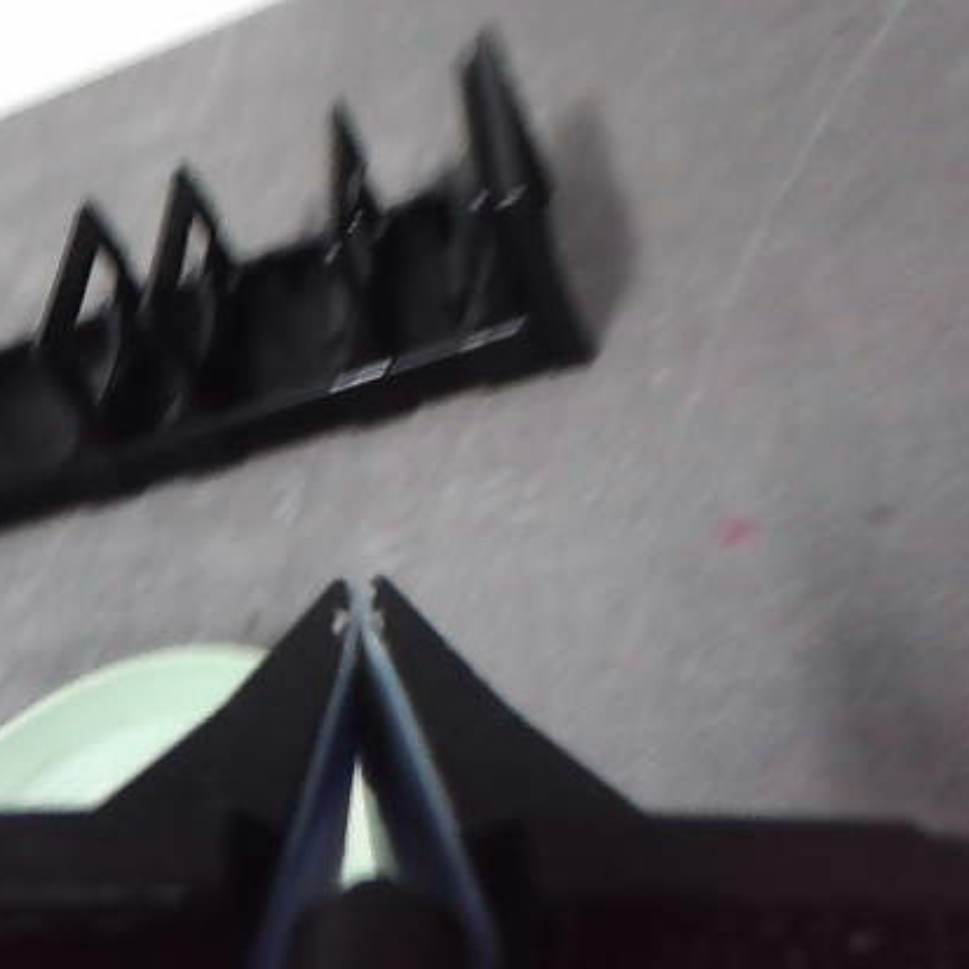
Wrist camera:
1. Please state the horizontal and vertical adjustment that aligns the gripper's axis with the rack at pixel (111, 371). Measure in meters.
left 0.105 meters, down 0.077 meters
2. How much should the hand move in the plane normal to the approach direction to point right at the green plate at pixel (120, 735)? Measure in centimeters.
left 7.6 centimeters, down 14.8 centimeters
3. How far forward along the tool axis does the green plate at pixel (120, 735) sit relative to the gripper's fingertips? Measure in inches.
6.3 inches
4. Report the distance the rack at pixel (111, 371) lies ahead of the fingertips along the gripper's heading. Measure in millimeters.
307 millimeters
